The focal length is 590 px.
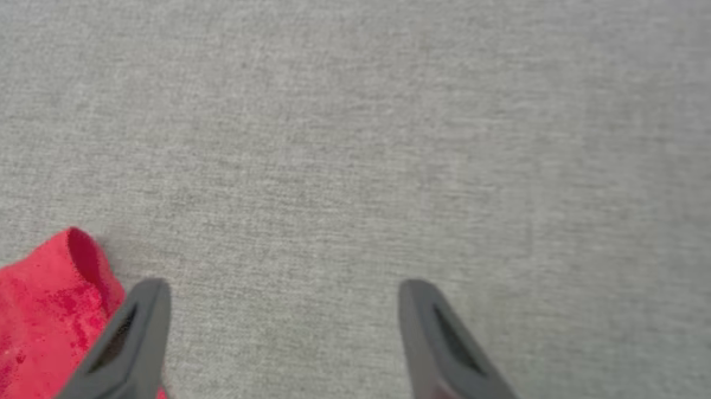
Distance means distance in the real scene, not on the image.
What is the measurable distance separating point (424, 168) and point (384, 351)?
0.190 ft

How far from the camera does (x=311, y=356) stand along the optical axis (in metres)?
0.159

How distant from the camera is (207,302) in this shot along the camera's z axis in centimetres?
16.8

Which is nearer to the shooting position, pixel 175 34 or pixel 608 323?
pixel 608 323

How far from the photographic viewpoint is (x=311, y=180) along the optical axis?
18.5cm

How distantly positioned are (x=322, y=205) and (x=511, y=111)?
2.56 inches

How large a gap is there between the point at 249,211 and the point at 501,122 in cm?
8.2

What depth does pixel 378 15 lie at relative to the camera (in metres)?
0.215

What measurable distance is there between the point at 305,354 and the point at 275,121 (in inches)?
3.15

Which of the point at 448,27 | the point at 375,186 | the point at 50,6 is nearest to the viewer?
the point at 375,186

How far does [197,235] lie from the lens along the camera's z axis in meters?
0.179

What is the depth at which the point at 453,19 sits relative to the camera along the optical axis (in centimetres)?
21.1

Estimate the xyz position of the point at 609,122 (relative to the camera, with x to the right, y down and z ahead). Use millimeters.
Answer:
(75, -22, 187)

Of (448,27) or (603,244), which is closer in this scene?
(603,244)

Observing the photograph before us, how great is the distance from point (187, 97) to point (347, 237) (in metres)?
0.080

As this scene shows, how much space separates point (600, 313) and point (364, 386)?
6.5 cm

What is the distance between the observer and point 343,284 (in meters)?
0.168

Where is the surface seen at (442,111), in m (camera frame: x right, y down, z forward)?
(0.027, -0.027, 0.193)

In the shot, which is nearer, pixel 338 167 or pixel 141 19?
pixel 338 167

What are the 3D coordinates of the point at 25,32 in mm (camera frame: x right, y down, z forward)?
(-136, -70, 231)

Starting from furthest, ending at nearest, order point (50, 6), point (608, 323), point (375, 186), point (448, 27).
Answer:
point (50, 6), point (448, 27), point (375, 186), point (608, 323)

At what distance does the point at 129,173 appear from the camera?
0.192 meters

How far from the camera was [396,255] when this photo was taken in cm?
17.1
